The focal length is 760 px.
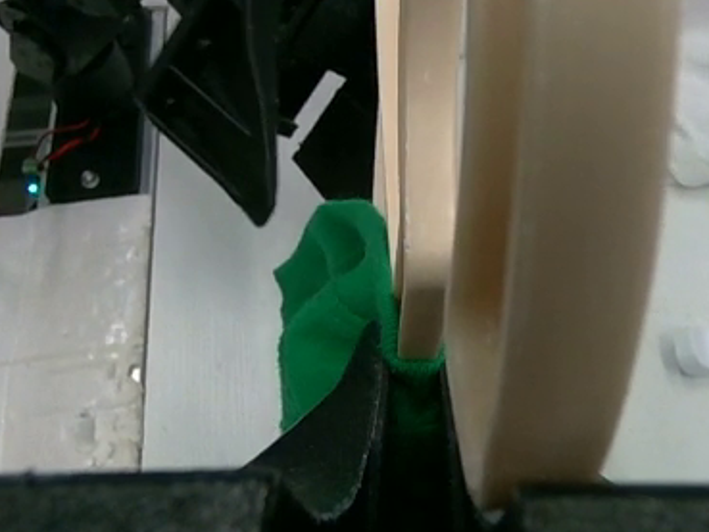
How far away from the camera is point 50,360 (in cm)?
55.2

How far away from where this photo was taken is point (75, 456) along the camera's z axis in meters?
0.520

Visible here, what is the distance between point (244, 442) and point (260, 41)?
0.300 meters

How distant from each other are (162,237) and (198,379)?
4.74 inches

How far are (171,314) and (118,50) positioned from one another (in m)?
0.215

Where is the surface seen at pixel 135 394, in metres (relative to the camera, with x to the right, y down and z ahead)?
(-0.148, 0.087, 0.536)

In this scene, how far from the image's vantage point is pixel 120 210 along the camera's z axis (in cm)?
60.3

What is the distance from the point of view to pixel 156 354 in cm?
55.1

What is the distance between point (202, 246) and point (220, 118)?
28.6 cm

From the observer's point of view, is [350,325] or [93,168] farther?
[93,168]

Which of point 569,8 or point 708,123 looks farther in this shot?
point 708,123

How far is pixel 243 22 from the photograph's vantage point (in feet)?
0.986

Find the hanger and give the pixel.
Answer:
(565,143)

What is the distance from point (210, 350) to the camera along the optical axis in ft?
1.804

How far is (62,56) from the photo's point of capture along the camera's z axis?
1.797 feet

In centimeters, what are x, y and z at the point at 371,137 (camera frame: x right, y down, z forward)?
(0.9, -6.1, 35.9)

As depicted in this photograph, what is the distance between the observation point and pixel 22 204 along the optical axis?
0.612 meters

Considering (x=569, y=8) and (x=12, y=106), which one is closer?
(x=569, y=8)
